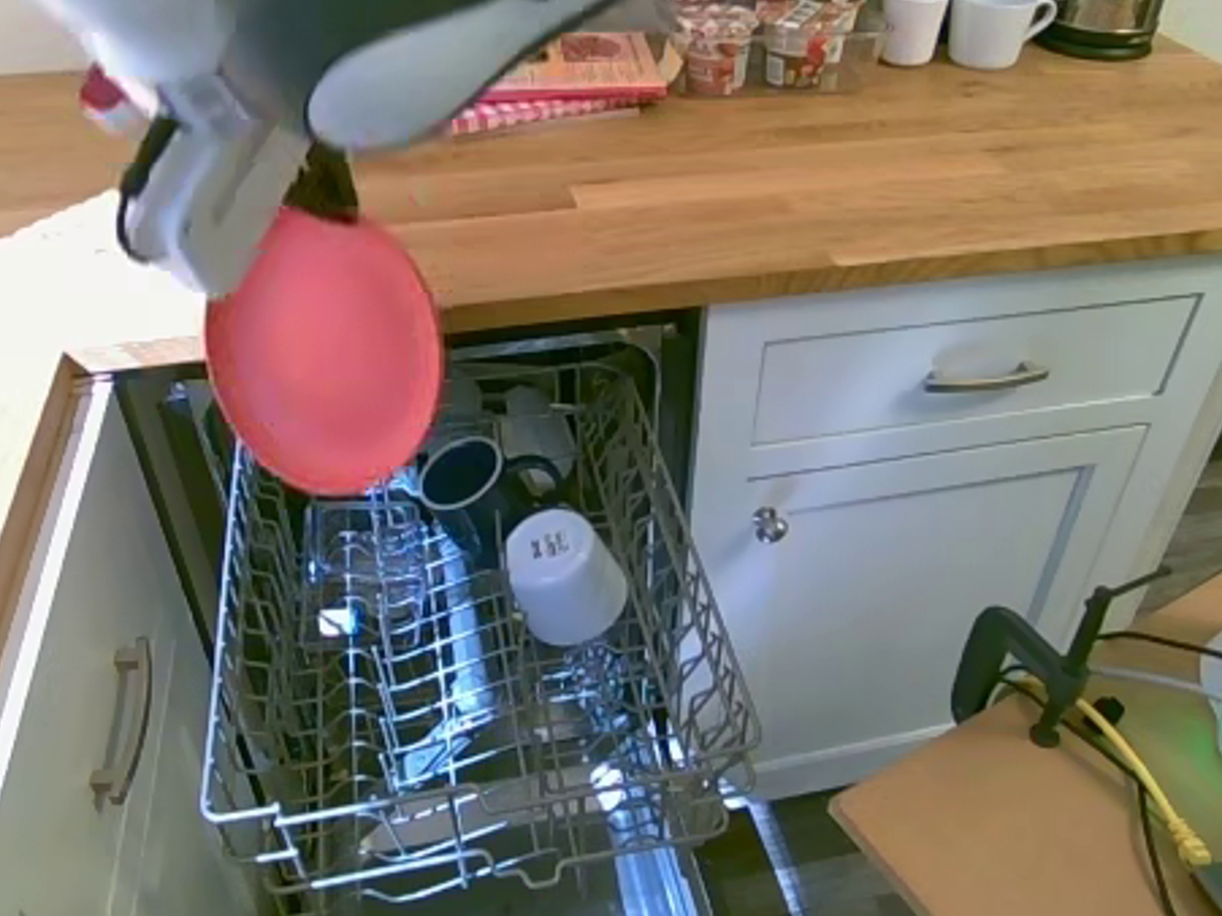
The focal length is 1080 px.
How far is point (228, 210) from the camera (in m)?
0.557
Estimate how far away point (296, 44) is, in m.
0.368
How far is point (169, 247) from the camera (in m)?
0.531
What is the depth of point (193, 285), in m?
0.570
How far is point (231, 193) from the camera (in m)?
0.557
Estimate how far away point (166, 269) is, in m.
0.562
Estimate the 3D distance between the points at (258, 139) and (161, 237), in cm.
7.7
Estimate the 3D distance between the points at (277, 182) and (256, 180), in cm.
2.0
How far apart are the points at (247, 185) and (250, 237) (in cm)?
3.1
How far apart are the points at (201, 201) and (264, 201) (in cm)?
5.4
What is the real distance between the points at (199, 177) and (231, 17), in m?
0.161
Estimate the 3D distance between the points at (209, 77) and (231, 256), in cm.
11.6
